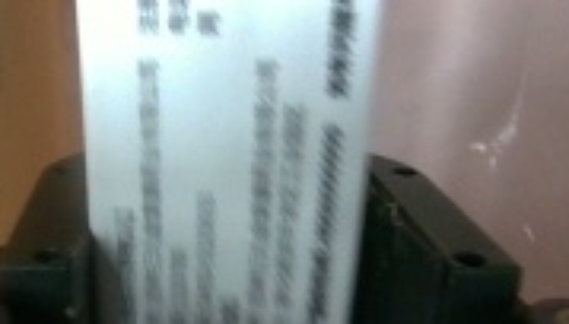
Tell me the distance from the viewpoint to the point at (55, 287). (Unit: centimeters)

7.2 centimeters

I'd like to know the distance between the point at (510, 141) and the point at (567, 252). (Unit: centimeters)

3.3 centimeters

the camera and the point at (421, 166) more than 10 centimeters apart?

yes

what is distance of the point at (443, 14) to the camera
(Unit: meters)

0.156 meters

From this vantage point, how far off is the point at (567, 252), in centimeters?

17.9 centimeters

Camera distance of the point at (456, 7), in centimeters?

15.5 centimeters

